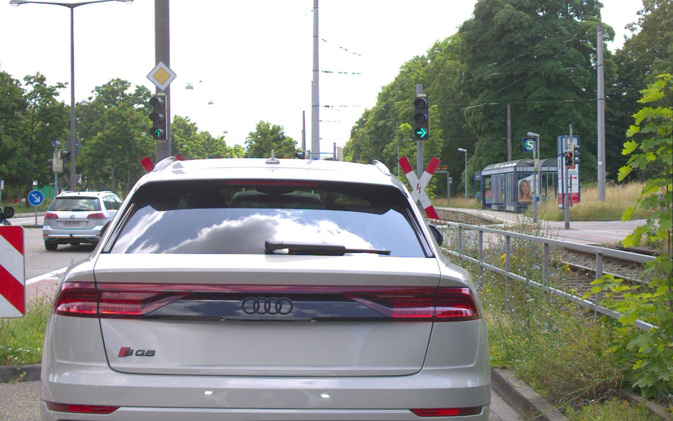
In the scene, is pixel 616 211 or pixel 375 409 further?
pixel 616 211

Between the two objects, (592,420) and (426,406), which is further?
(592,420)

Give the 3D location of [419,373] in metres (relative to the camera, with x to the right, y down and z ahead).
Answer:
(0.33, 0.65, 4.73)

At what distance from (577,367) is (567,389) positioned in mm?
208

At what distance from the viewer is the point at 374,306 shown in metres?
4.75

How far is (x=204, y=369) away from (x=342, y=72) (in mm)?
53291

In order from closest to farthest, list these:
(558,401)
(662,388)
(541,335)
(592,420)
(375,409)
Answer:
(375,409), (662,388), (592,420), (558,401), (541,335)

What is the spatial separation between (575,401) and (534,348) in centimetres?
53

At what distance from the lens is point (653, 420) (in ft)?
23.1

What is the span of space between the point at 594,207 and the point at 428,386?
49.1 metres

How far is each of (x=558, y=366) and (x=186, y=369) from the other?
146 inches

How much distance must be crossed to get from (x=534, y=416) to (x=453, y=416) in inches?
131

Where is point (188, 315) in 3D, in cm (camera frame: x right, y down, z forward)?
(-57, 43, 473)

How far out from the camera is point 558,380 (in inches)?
321

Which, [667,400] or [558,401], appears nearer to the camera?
[667,400]

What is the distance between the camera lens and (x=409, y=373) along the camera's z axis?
15.5 ft

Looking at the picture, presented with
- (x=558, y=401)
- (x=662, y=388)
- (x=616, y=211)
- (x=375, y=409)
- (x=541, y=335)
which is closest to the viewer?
(x=375, y=409)

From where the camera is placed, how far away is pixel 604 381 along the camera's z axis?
7.76 metres

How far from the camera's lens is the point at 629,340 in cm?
785

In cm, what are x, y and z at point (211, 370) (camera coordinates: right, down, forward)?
(-48, 63, 465)

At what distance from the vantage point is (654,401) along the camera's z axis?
7.44 metres

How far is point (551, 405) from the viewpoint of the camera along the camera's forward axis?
801cm

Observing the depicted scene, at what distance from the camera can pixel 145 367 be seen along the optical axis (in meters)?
4.66
